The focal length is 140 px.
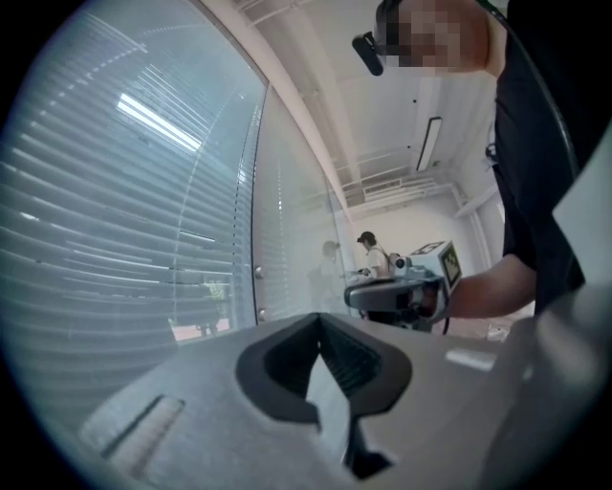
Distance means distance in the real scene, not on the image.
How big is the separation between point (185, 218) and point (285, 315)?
36.3cm

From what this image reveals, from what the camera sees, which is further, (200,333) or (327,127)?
(327,127)

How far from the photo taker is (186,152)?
222 millimetres

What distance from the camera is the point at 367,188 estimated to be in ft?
9.966

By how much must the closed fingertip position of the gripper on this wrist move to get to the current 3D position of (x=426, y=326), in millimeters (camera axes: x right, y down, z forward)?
(168, 73, 52)

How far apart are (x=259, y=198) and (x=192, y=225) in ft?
0.760

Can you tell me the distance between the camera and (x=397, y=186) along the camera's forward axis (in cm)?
278.9

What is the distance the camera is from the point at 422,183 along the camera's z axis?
2552 millimetres

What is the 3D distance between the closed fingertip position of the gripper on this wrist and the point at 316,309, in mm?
562

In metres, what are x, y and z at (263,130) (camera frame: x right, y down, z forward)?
(-0.192, -0.480, 0.515)

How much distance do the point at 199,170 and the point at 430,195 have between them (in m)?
3.941

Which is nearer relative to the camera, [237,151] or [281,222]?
[237,151]

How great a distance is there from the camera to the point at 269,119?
1.895 ft

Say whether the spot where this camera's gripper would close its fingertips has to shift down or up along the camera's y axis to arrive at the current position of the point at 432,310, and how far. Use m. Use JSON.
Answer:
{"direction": "down", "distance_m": 0.039}

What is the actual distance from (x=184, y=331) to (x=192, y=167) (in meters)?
0.311

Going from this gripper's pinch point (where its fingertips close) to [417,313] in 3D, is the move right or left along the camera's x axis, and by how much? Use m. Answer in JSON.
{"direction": "right", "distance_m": 0.139}

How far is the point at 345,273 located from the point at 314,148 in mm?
1243

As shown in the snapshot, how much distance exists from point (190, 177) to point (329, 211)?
3.797 feet

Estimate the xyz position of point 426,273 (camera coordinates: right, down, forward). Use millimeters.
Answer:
(162, 42, 163)

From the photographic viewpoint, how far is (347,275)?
55.03 inches

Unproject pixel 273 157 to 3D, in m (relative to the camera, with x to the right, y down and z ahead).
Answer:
(-0.148, -0.358, 0.549)

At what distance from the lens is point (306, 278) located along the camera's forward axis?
0.596 metres

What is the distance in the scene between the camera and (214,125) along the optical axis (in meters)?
0.290

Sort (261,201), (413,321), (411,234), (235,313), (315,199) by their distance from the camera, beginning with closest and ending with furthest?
1. (413,321)
2. (235,313)
3. (261,201)
4. (315,199)
5. (411,234)

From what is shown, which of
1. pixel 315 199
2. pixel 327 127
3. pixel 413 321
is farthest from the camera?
pixel 327 127

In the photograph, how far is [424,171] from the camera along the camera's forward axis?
2.541 metres

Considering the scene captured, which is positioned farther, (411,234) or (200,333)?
(411,234)
